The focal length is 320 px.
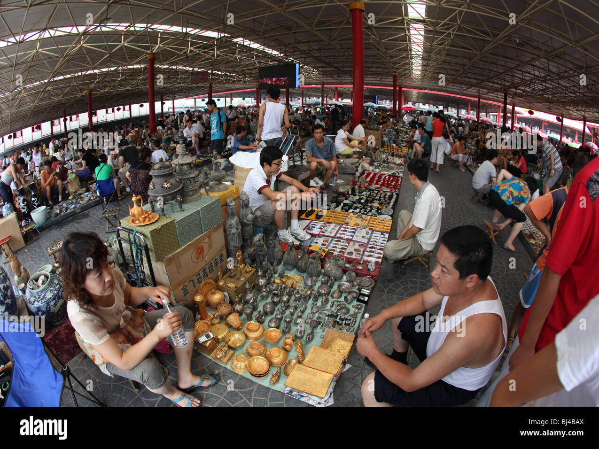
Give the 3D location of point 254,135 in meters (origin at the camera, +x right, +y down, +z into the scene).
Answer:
(-1.72, -3.44, 12.33)

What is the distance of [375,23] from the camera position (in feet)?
43.8

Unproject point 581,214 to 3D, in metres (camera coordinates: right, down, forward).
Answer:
(1.27, -0.05, 1.43)

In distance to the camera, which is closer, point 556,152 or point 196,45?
point 556,152

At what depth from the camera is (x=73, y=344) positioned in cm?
266

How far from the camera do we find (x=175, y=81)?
26383 millimetres

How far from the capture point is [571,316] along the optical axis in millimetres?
1552

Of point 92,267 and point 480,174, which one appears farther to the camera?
point 480,174

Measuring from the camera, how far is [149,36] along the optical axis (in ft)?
46.7

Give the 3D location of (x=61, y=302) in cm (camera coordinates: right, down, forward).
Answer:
(-187, 62, 252)

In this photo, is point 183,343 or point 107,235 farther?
point 107,235

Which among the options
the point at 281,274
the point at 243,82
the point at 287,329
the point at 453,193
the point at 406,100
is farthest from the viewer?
the point at 406,100

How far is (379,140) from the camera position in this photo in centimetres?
1059

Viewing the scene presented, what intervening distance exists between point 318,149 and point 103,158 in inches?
228

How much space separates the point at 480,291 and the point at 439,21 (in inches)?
561

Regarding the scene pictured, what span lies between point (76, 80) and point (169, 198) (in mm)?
20489

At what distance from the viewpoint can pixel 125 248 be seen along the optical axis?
343 centimetres

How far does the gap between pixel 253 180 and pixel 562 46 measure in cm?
1427

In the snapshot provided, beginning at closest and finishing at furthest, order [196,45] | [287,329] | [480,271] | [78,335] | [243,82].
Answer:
1. [480,271]
2. [78,335]
3. [287,329]
4. [196,45]
5. [243,82]

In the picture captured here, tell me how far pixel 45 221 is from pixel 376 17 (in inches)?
537

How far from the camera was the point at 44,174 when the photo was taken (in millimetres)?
7408

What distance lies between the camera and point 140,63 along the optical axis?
18140 mm

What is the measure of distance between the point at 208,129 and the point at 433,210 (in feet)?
43.4
